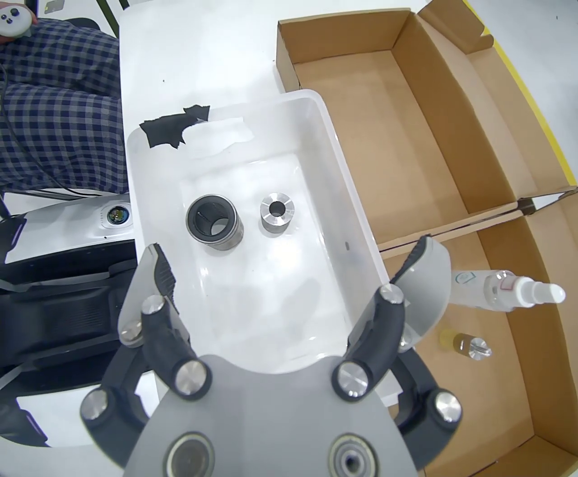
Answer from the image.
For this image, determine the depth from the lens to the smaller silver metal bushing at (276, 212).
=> 25.0 centimeters
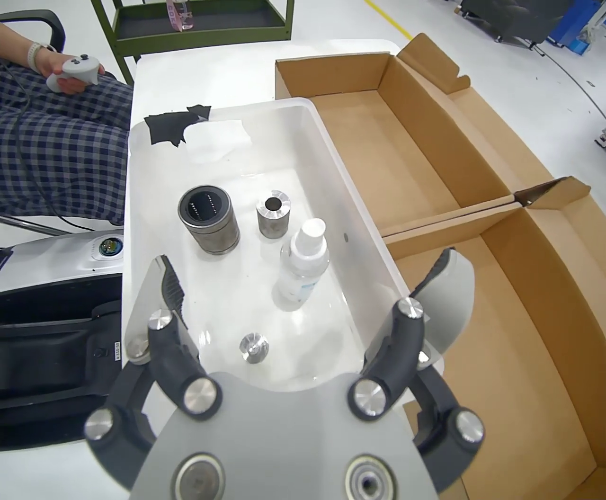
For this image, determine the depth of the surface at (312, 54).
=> 47.3 centimeters
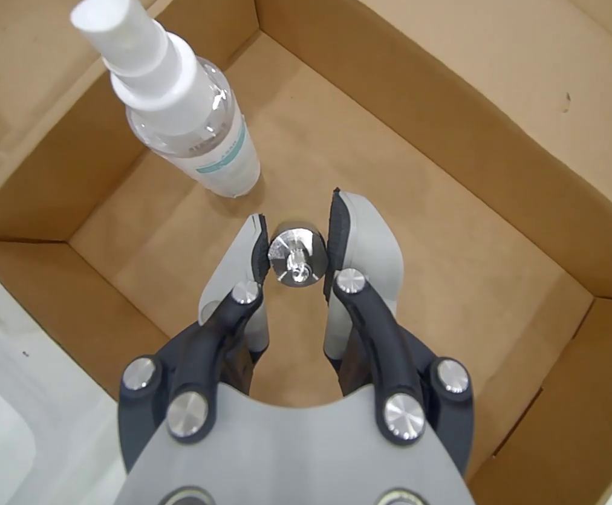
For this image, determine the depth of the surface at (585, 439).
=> 15.3 centimeters
